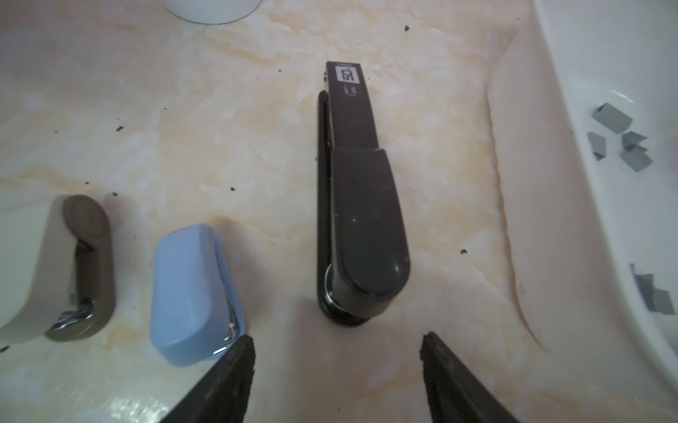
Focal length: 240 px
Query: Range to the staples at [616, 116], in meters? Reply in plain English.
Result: It's 0.198 m away.
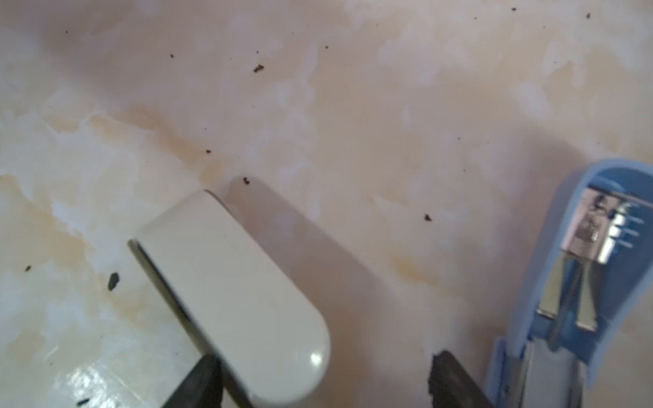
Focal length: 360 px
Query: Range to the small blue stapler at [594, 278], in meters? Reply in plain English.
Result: It's 0.106 m away.
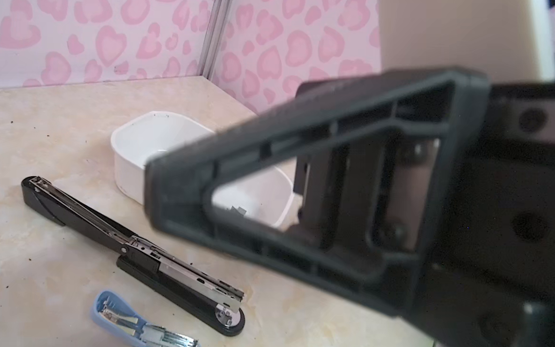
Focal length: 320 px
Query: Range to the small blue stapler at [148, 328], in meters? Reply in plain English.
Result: It's 0.266 m away.
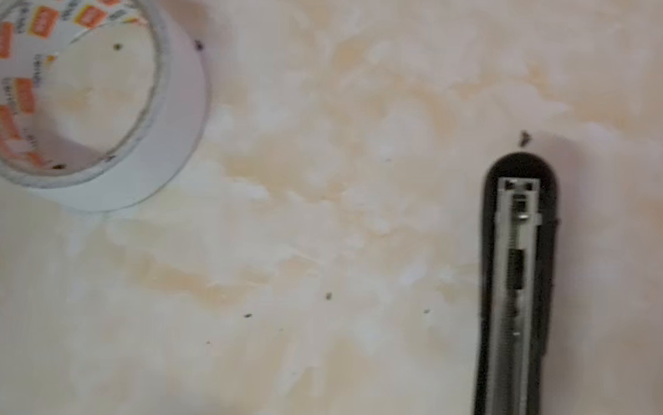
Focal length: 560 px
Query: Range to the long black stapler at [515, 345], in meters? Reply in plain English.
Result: It's 0.172 m away.
